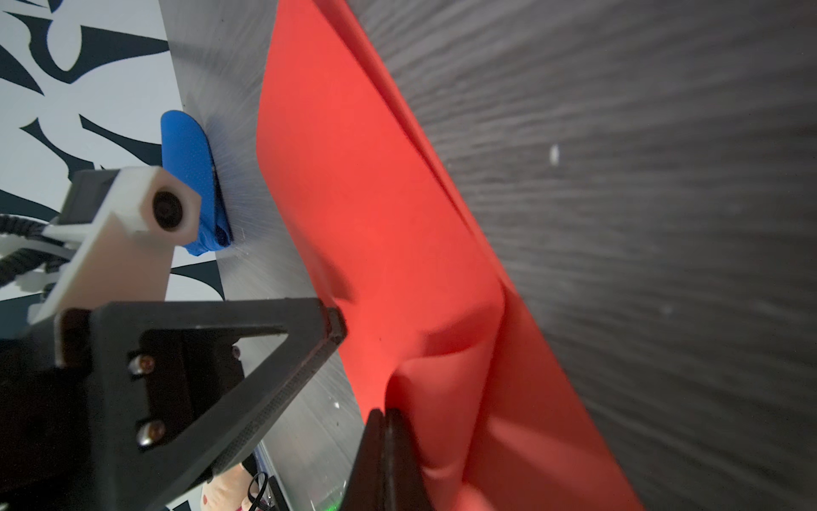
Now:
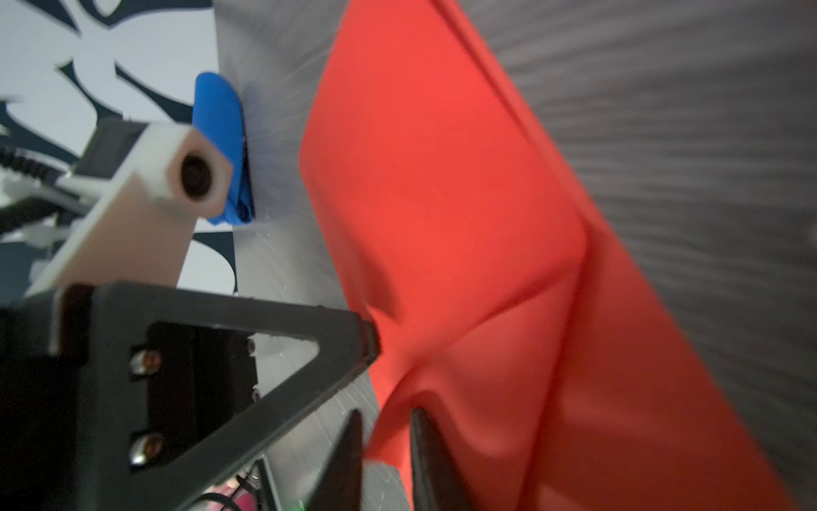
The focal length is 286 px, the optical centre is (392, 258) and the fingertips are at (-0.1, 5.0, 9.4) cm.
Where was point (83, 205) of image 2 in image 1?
[69, 249]
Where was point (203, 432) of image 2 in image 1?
[197, 414]
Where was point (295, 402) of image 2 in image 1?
[274, 378]
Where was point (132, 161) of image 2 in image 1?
[108, 204]
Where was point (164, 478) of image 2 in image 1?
[169, 454]
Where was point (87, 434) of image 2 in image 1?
[99, 428]
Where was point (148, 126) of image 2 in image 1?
[119, 172]
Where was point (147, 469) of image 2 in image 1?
[153, 448]
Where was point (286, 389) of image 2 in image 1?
[265, 368]
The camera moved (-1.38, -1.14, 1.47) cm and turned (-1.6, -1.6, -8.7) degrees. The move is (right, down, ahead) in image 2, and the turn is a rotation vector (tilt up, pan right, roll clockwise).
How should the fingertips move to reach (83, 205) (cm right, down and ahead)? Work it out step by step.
Match in image 1: (69, 249)
Lens distortion: small, but non-square pixels can throw off triangulation
Depth by eye: about 12.0 cm
Right of the camera = (x - centre x) * depth / focal length = (83 - 392) * 12.0 / 286 = -13.0 cm
Down from the camera = (y - centre y) * depth / focal length = (205 - 258) * 12.0 / 286 = -2.2 cm
From the fingertips = (right, down, depth) - fingertips = (-13.0, -2.2, 12.0) - (-0.1, 5.0, 9.4) = (-12.9, -7.2, 2.6) cm
Between the fingers? no
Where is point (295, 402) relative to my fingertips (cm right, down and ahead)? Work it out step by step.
Match in image 1: (274, 378)
Lens distortion: small
Without the rotation = (274, 378) rotated by (1.6, 1.6, 8.7) degrees = (269, 349)
Parallax in y = 349 - 402 = -53 px
Pixels from centre = 349 - 258 = 91 px
Depth = (focal length * move down - pixels from centre * move ahead) / parallax = (286 * (-1.14) - 91 * 1.47) / (-53) = (-326.04 - 133.77) / (-53) = -459.81 / (-53) = 8.7 cm
Right of the camera: about -2.9 cm
Down from the camera: about 4.1 cm
From the fingertips = (right, down, depth) - fingertips = (-2.9, 4.1, 8.7) - (-0.1, 5.0, 9.4) = (-2.8, -0.9, -0.7) cm
Between the fingers? maybe
